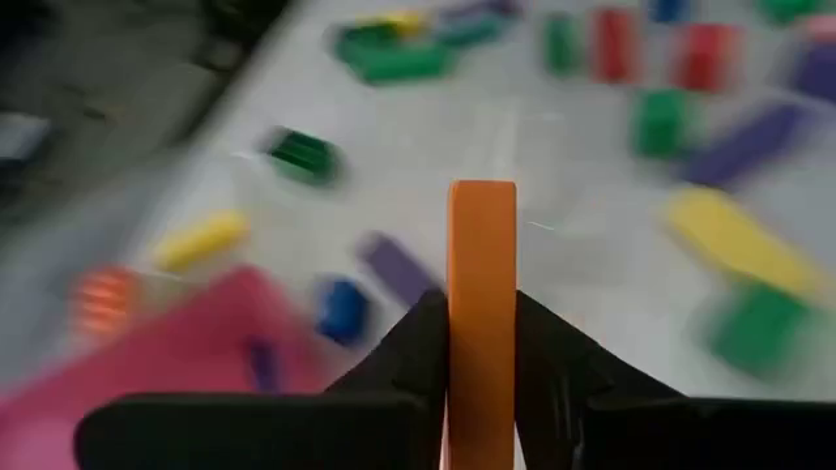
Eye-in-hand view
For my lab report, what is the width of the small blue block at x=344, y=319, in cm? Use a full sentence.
To grasp the small blue block at x=344, y=319, the gripper must open about 2.6 cm.

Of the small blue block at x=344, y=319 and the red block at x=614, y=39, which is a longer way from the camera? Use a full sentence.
Of the small blue block at x=344, y=319 and the red block at x=614, y=39, the one sitting further away is the red block.

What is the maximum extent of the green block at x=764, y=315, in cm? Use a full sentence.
The span of the green block at x=764, y=315 along its longest direction is 3.8 cm.

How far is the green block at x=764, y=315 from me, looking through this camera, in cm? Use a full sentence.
Measured from the camera, the green block at x=764, y=315 is 17.9 cm away.

